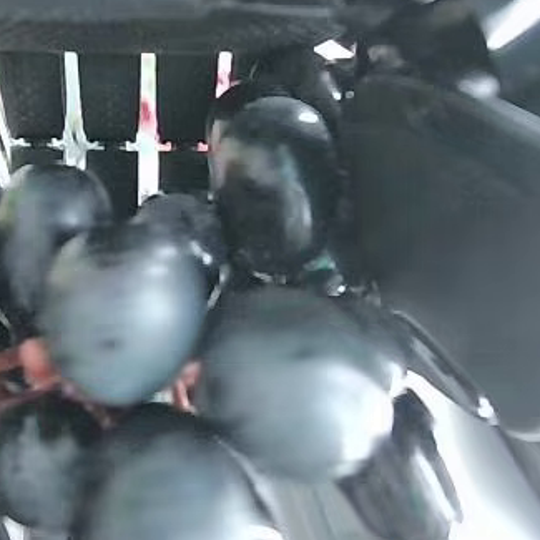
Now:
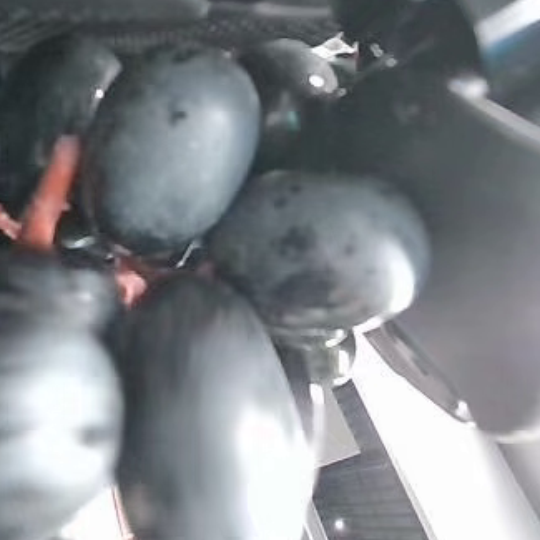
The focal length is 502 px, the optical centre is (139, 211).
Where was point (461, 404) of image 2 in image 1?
on the gripper
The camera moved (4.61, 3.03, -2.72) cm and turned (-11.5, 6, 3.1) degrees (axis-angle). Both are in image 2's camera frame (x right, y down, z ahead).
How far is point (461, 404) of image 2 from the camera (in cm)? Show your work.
Match in image 1: it moves with the camera, so can't triangulate
Depth ≈ 7.3 cm
